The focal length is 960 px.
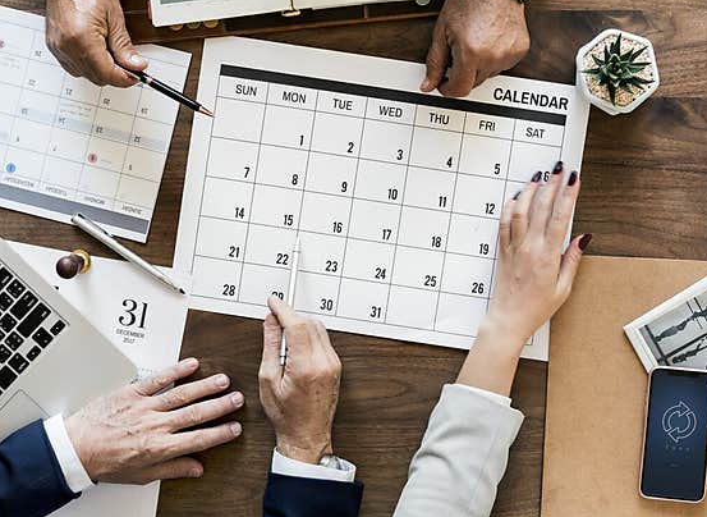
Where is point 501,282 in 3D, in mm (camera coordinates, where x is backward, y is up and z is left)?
(-1489, -36, -229)

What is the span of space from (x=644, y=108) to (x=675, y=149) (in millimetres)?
82

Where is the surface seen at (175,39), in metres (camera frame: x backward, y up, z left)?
(-1.49, 0.35, 0.28)

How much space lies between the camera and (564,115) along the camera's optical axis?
1512 mm

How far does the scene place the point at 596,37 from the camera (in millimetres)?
1478

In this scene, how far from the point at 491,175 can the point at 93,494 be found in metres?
0.80

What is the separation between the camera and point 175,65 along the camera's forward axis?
1500 millimetres

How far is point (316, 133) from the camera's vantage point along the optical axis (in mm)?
1510

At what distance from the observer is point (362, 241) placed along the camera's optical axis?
4.97 feet

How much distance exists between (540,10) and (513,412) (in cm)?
63

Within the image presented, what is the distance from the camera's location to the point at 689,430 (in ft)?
4.99

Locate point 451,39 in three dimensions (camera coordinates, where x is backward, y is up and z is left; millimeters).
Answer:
(-1456, 336, -151)

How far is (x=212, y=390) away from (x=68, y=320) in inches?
9.8

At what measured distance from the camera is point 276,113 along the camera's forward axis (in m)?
1.51

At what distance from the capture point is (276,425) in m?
1.49

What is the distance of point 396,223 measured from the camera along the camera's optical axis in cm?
152

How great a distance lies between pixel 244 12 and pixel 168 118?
0.21 m

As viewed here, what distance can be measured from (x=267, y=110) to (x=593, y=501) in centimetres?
80
